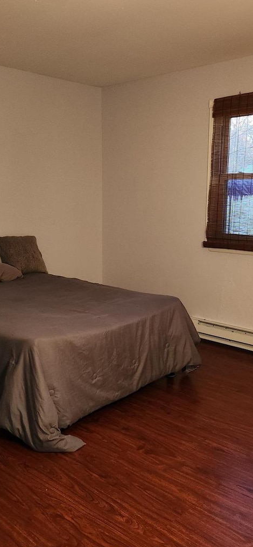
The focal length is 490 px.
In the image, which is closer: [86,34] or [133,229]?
[86,34]

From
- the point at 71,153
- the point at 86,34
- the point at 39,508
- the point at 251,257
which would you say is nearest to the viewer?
the point at 39,508

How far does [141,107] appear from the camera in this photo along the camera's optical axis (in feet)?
15.6

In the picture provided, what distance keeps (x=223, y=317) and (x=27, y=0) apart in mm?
2815

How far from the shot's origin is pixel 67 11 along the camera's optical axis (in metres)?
2.97

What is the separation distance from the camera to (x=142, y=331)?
119 inches

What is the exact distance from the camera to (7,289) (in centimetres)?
366

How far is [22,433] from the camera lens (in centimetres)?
243

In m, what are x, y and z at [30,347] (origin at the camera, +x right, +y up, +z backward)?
(-0.48, -0.37, -2.44)

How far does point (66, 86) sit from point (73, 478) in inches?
148

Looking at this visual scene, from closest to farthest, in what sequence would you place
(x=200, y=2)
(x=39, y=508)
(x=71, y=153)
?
(x=39, y=508) < (x=200, y=2) < (x=71, y=153)

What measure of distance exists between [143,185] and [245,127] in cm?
120

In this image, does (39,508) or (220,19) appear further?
(220,19)

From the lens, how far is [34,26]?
3.22 m

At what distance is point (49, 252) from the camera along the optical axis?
4814 mm

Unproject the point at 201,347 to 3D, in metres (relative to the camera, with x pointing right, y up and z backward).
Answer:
(0.65, -0.65, -4.26)

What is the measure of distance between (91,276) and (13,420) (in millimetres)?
2939

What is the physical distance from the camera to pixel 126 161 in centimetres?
494

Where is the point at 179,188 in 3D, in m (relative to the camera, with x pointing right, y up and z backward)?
(0.48, 0.78, -4.51)

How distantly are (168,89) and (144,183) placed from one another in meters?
0.87

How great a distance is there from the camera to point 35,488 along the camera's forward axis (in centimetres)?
214

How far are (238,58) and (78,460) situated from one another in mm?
3279
